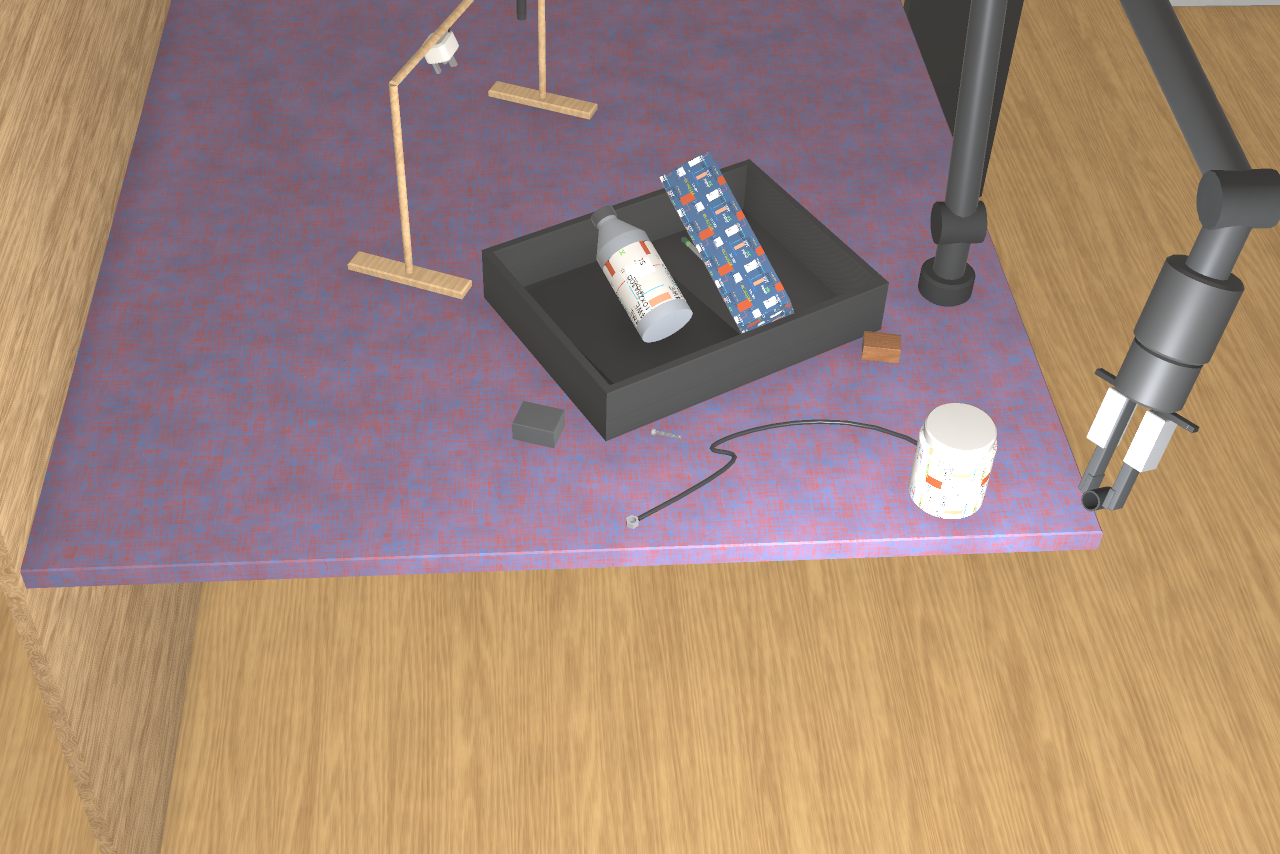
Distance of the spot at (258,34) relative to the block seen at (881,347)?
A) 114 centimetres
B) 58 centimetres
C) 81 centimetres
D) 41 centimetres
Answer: A) 114 centimetres
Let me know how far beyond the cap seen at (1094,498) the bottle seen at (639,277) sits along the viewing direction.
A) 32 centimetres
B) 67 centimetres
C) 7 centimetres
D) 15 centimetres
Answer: A) 32 centimetres
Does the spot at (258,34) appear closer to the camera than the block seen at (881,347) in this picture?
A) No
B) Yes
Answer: A) No
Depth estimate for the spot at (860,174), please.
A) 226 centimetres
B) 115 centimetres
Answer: A) 226 centimetres
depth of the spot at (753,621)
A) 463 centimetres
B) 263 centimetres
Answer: B) 263 centimetres
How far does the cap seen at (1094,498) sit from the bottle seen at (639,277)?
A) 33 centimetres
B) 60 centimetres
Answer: B) 60 centimetres
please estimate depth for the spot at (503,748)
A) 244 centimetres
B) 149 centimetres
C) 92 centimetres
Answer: A) 244 centimetres
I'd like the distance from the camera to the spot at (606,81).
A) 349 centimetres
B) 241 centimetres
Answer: B) 241 centimetres
